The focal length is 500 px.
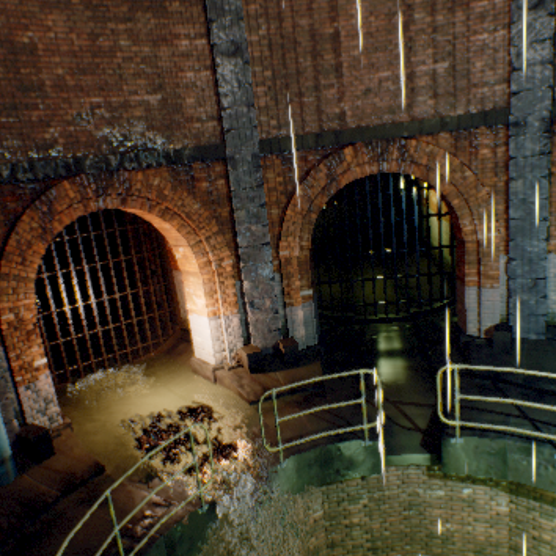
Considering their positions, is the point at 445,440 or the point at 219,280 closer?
the point at 445,440

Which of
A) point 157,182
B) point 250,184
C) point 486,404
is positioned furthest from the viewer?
point 250,184

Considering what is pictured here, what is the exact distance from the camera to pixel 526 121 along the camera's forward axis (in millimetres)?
9312

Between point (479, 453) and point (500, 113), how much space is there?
614 cm

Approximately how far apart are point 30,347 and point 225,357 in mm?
3955

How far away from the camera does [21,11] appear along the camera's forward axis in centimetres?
807

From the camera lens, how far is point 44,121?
842 centimetres

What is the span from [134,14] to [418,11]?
5.24 metres

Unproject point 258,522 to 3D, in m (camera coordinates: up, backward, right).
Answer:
(-4.01, -8.07, -0.32)

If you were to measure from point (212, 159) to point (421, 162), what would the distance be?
13.7ft

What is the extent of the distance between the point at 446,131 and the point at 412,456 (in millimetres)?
6161

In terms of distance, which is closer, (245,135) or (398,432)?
(398,432)

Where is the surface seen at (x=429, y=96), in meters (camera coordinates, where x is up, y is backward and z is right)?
(3.52, -10.00, 2.96)

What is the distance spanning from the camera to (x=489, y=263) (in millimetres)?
10265

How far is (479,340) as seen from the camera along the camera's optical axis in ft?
34.8

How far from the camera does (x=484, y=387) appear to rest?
30.7 feet

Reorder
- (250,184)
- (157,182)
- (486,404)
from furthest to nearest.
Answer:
1. (250,184)
2. (157,182)
3. (486,404)

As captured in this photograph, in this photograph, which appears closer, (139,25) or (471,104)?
(139,25)

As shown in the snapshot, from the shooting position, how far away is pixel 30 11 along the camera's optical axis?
26.7 feet

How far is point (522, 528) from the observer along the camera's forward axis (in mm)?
8127

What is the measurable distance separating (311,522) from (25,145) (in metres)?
7.93

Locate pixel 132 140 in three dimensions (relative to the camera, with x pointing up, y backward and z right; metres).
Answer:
(2.51, -9.36, -2.68)

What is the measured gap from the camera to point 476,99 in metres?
9.75
